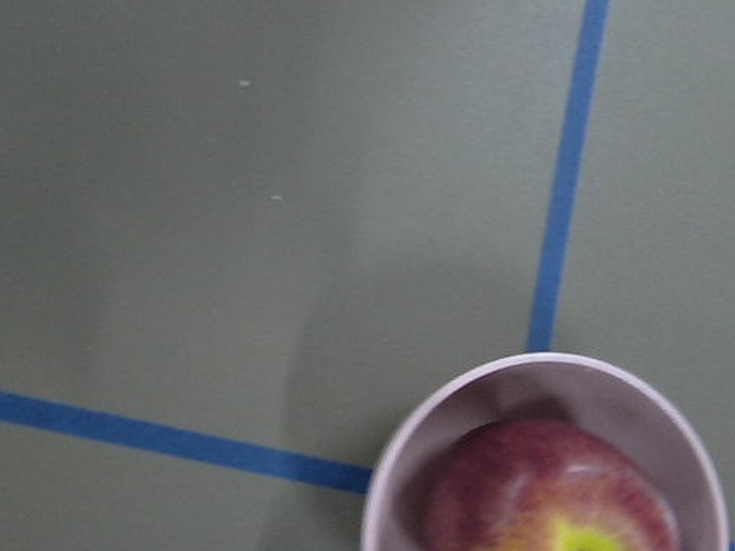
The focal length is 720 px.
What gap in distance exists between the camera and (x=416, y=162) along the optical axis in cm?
28.2

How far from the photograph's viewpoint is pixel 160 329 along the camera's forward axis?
0.260 m

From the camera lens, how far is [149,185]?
26.4 centimetres

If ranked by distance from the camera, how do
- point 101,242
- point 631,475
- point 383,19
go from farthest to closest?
point 383,19, point 101,242, point 631,475

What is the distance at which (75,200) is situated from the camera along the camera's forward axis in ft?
0.849

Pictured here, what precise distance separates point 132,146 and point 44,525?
136mm

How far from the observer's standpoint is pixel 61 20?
263 mm

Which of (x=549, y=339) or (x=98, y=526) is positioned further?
(x=549, y=339)

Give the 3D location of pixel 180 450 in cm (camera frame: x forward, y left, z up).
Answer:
(25.6, 6.7, -6.3)

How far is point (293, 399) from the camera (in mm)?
266

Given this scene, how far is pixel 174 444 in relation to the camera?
25.6 cm

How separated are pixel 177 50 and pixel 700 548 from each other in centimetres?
25.8

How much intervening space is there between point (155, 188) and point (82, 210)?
0.026 m

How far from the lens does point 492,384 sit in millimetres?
248

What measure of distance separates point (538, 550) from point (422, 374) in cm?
7.8

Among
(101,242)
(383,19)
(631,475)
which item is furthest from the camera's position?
(383,19)

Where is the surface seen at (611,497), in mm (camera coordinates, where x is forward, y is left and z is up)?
(229, -79, -71)

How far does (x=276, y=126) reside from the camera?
274 millimetres

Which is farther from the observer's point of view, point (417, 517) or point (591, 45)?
point (591, 45)

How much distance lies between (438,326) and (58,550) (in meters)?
0.157

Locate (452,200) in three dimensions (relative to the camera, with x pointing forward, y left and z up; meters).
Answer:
(0.283, -0.033, 0.029)

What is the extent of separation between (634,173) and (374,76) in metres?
0.114

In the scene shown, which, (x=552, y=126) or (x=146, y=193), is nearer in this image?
(x=146, y=193)
